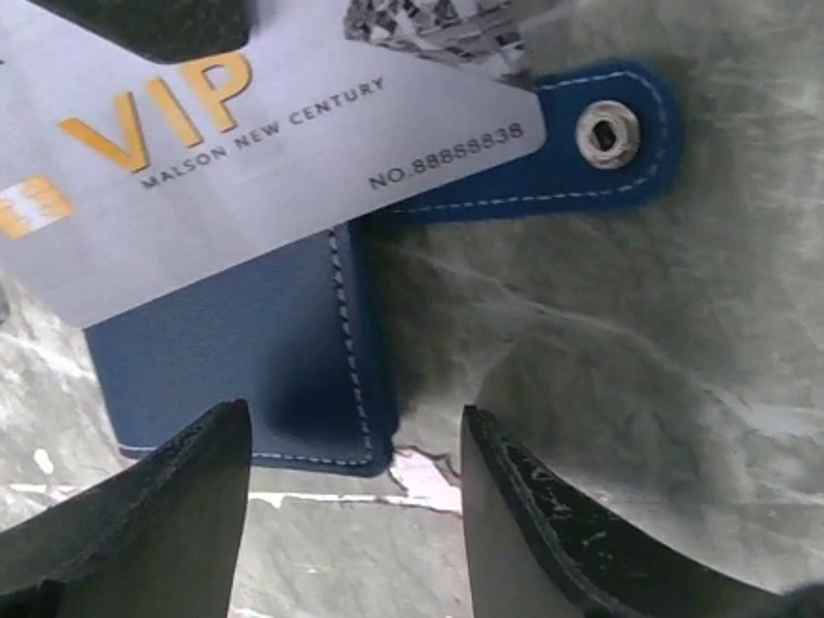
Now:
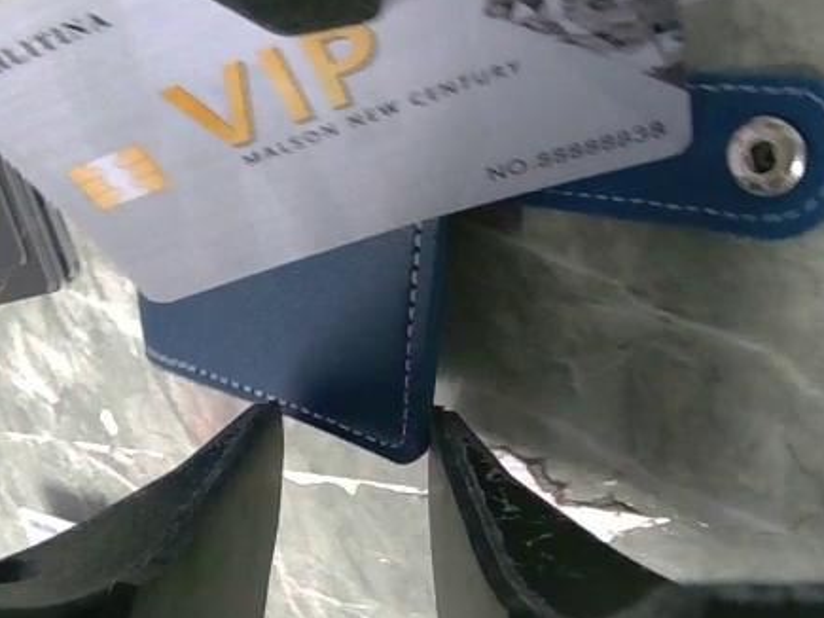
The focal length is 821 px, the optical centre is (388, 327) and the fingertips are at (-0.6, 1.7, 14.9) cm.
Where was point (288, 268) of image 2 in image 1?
[198, 287]
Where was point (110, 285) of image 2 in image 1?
[39, 324]
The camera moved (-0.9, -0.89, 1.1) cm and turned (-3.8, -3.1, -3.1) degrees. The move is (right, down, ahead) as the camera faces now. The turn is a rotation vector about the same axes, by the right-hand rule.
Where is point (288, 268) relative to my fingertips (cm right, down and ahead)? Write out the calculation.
In image 1: (198, 287)
Lens distortion: small
Without the rotation = (198, 287) rotated by (3.8, 3.1, 3.1) degrees = (247, 224)
Shift in y = 224 - 268 = -44 px
Pixels from centre = 224 - 327 = -103 px
Depth = (focal length · move down - pixels from centre · move ahead) / shift = (821 · (-0.89) - (-103) · 1.1) / (-44) = (-730.69 - (-113.3)) / (-44) = -617.39 / (-44) = 14.0 cm
Right of the camera = (x - centre x) · depth / focal length = (288 - 388) · 14.0 / 821 = -1.7 cm
Down from the camera = (y - centre y) · depth / focal length = (268 - 327) · 14.0 / 821 = -1.0 cm
Offset = (right, down, depth) - fingertips = (-1.7, -1.0, 14.0) - (-0.6, 1.7, 14.9) = (-1.1, -2.7, -0.9) cm
Would the fingertips close on that exact spot? no
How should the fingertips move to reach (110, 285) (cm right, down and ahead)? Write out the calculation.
In image 1: (39, 324)
Lens distortion: small
Without the rotation = (39, 324) rotated by (3.8, 3.1, 3.1) degrees = (91, 253)
Shift in y = 253 - 285 = -32 px
Pixels from centre = 253 - 327 = -74 px
Depth = (focal length · move down - pixels from centre · move ahead) / shift = (821 · (-0.89) - (-74) · 1.1) / (-32) = (-730.69 - (-81.4)) / (-32) = -649.29 / (-32) = 20.3 cm
Right of the camera = (x - centre x) · depth / focal length = (110 - 388) · 20.3 / 821 = -6.9 cm
Down from the camera = (y - centre y) · depth / focal length = (285 - 327) · 20.3 / 821 = -1.0 cm
Offset = (right, down, depth) - fingertips = (-6.9, -1.0, 20.3) - (-0.6, 1.7, 14.9) = (-6.3, -2.7, 5.4) cm
Would the fingertips close on that exact spot? no
